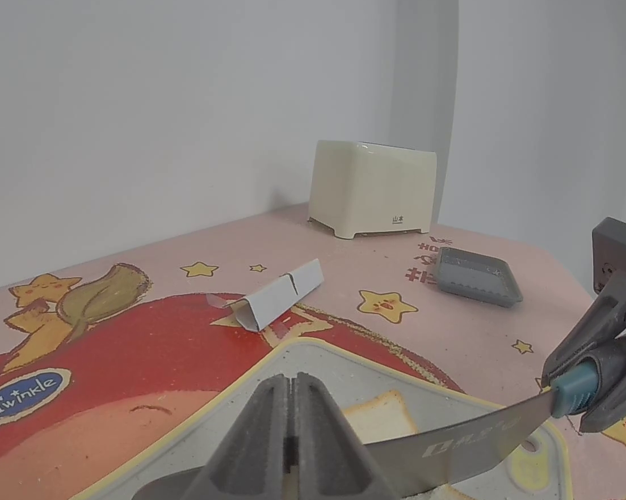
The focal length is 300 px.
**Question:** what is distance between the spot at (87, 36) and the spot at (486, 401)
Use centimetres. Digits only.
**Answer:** 45.3

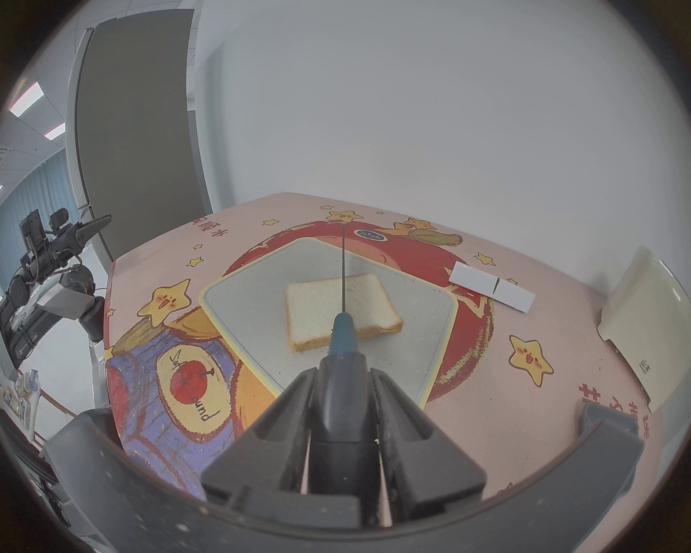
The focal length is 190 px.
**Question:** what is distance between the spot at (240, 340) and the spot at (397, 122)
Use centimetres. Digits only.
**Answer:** 46.7

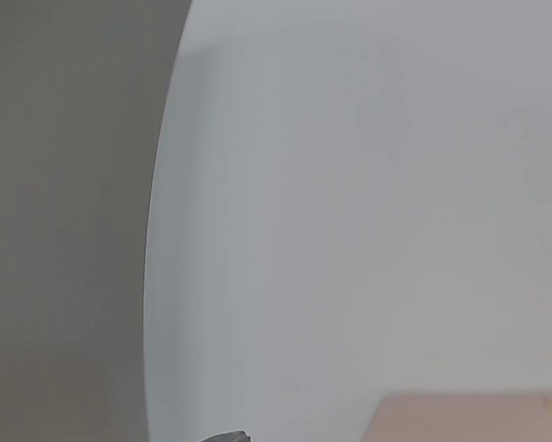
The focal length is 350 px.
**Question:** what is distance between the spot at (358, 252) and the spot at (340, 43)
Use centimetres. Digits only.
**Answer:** 36.1

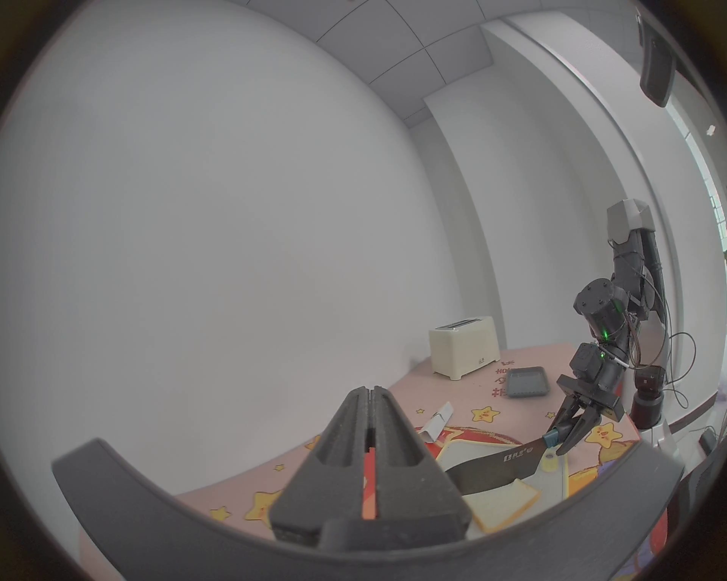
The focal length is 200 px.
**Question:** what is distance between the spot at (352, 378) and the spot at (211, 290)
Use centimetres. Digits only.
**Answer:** 34.0

